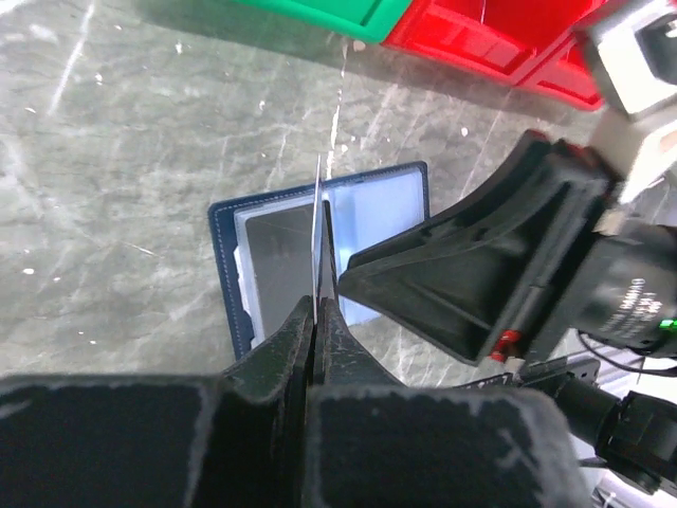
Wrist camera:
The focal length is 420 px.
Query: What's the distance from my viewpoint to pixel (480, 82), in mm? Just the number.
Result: 311
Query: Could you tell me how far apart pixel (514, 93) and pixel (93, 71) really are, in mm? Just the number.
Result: 302
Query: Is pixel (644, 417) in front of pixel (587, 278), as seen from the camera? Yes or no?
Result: No.
